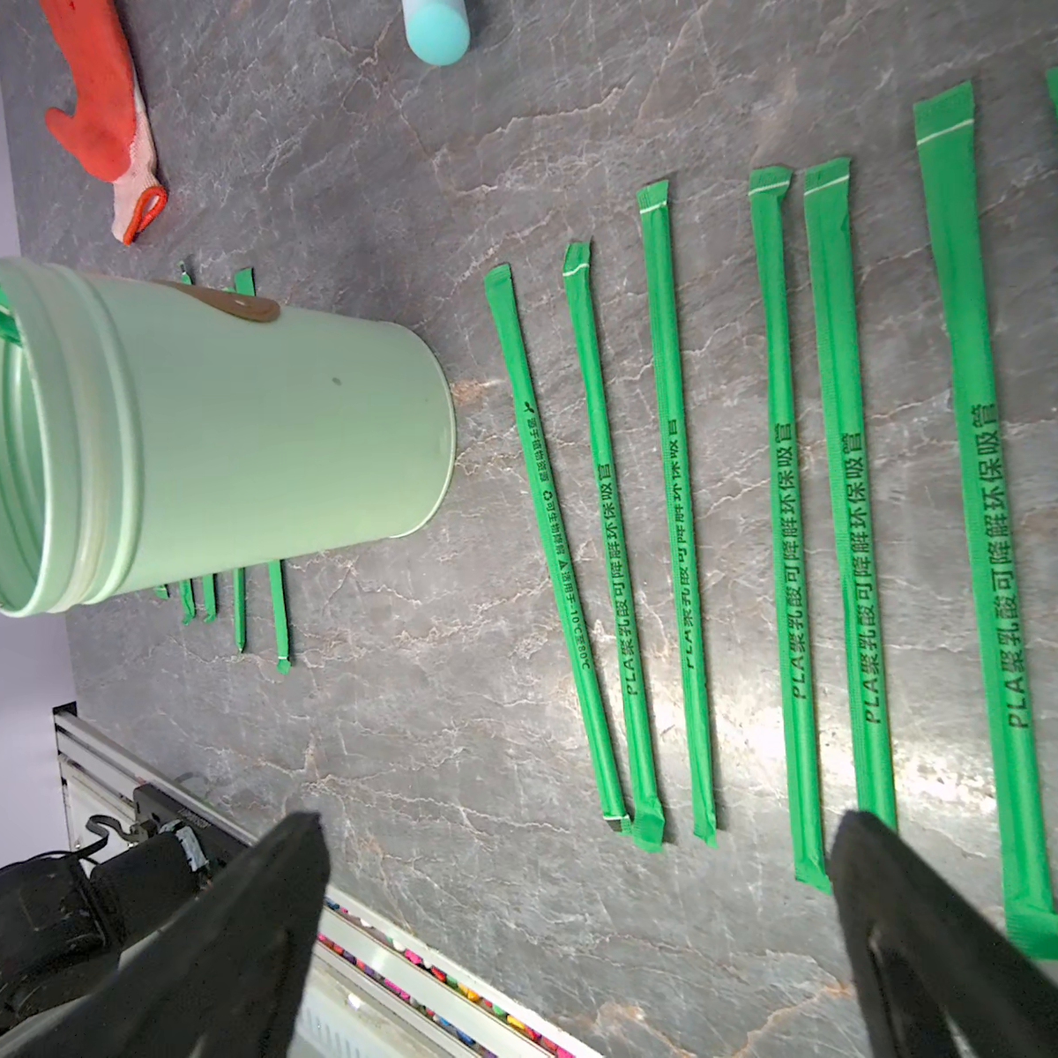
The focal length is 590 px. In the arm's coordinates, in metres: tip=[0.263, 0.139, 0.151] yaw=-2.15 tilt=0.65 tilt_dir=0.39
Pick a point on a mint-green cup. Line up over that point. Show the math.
Mint-green cup: pixel (172, 443)
Going straight down, the gripper lands at: (781, 628)
Offset right in the image ~ -0.158 m
Offset up in the image ~ 0.059 m
Image right, in the arm's axes = (cos(yaw), sin(yaw)) = (cos(-2.15), sin(-2.15)) = (-0.547, -0.837)
Image up, in the arm's axes = (-sin(yaw), cos(yaw)) = (0.837, -0.547)
Move = offset right * image right + offset up * image up = -0.158 * (-0.547, -0.837) + 0.059 * (0.837, -0.547) = (0.136, 0.100) m
Goal = tip + move = (0.263, 0.139) + (0.136, 0.100) = (0.399, 0.239) m
Distance to move = sqrt(0.136**2 + 0.100**2) = 0.169 m
Lined up before moving (within 0.02 m)? 0.169 >= 0.02, so no
